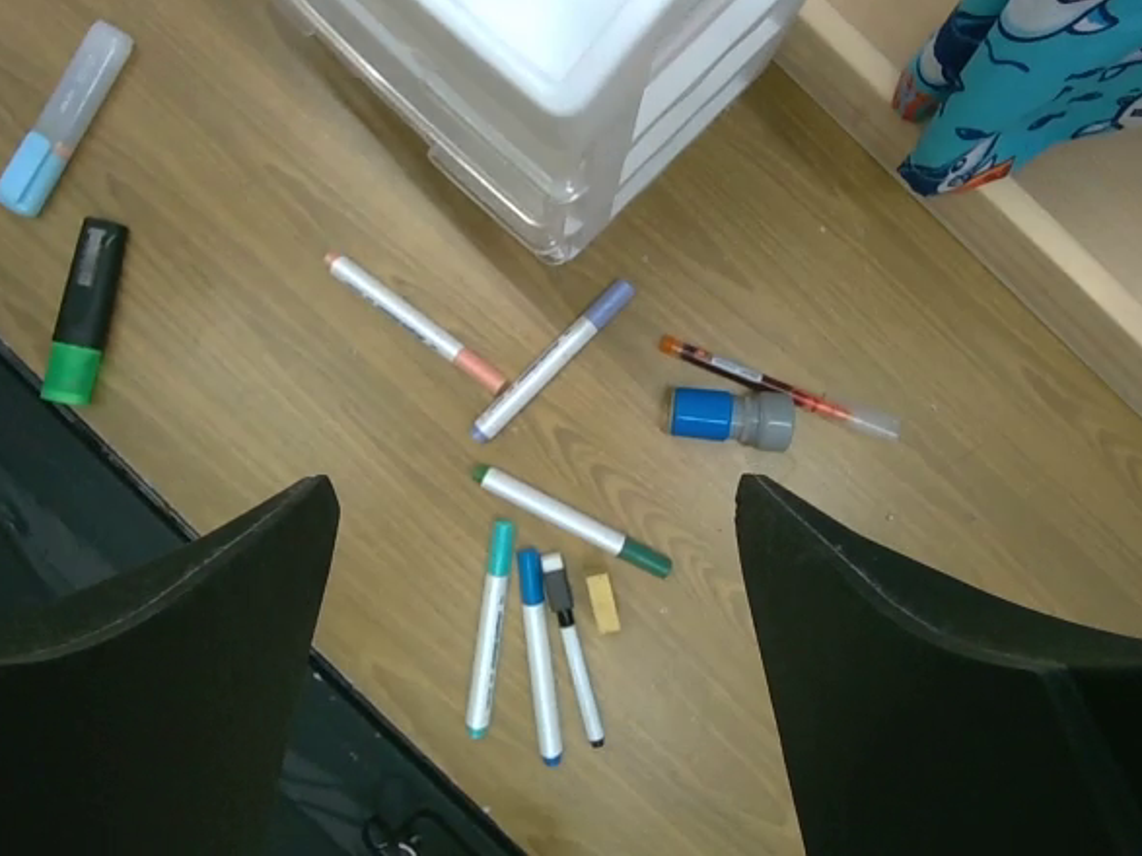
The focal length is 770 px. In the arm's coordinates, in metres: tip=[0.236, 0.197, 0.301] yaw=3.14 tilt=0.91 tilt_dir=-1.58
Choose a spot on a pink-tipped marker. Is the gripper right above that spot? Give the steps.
Pink-tipped marker: at (413, 321)
Where the gripper would land: (553, 445)
Error right in the picture ≈ -0.077 m
Error up in the picture ≈ 0.070 m
Picture right, in the arm's axes = (cos(yaw), sin(yaw)) = (cos(3.14), sin(3.14)) = (-1.000, 0.002)
Picture up, in the arm's axes = (-sin(yaw), cos(yaw)) = (-0.002, -1.000)
Move = error right × picture right + error up × picture up = -0.077 × (-1.000, 0.002) + 0.070 × (-0.002, -1.000) = (0.077, -0.070) m
Target = tip + move = (0.236, 0.197) + (0.077, -0.070) = (0.313, 0.127) m
Distance to move = √(0.077² + (-0.070)²) = 0.104 m
Lined up (within 0.02 m)? 0.104 ≥ 0.02, so no
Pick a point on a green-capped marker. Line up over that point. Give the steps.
Green-capped marker: at (569, 520)
Where the gripper would land: (553, 445)
Error right in the picture ≈ 0.008 m
Error up in the picture ≈ -0.042 m
Picture right, in the arm's axes = (cos(yaw), sin(yaw)) = (cos(3.14), sin(3.14)) = (-1.000, 0.002)
Picture up, in the arm's axes = (-sin(yaw), cos(yaw)) = (-0.002, -1.000)
Move = error right × picture right + error up × picture up = 0.008 × (-1.000, 0.002) + (-0.042) × (-0.002, -1.000) = (-0.008, 0.042) m
Target = tip + move = (0.236, 0.197) + (-0.008, 0.042) = (0.228, 0.239) m
Distance to move = √((-0.008)² + 0.042²) = 0.043 m
Lined up already (within 0.02 m)? 0.043 ≥ 0.02, so no
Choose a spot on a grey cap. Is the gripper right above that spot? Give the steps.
Grey cap: at (773, 423)
Where the gripper would land: (553, 445)
Error right in the picture ≈ 0.117 m
Error up in the picture ≈ 0.010 m
Picture right, in the arm's axes = (cos(yaw), sin(yaw)) = (cos(3.14), sin(3.14)) = (-1.000, 0.002)
Picture up, in the arm's axes = (-sin(yaw), cos(yaw)) = (-0.002, -1.000)
Move = error right × picture right + error up × picture up = 0.117 × (-1.000, 0.002) + 0.010 × (-0.002, -1.000) = (-0.117, -0.010) m
Target = tip + move = (0.236, 0.197) + (-0.117, -0.010) = (0.119, 0.187) m
Distance to move = √((-0.117)² + (-0.010)²) = 0.117 m
Lined up (within 0.02 m)? 0.117 ≥ 0.02, so no
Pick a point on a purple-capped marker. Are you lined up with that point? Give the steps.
Purple-capped marker: at (555, 360)
Where the gripper would land: (553, 445)
Error right in the picture ≈ 0.002 m
Error up in the picture ≈ 0.047 m
Picture right, in the arm's axes = (cos(yaw), sin(yaw)) = (cos(3.14), sin(3.14)) = (-1.000, 0.002)
Picture up, in the arm's axes = (-sin(yaw), cos(yaw)) = (-0.002, -1.000)
Move = error right × picture right + error up × picture up = 0.002 × (-1.000, 0.002) + 0.047 × (-0.002, -1.000) = (-0.002, -0.047) m
Target = tip + move = (0.236, 0.197) + (-0.002, -0.047) = (0.234, 0.150) m
Distance to move = √((-0.002)² + (-0.047)²) = 0.047 m
Lined up (within 0.02 m)? 0.047 ≥ 0.02, so no
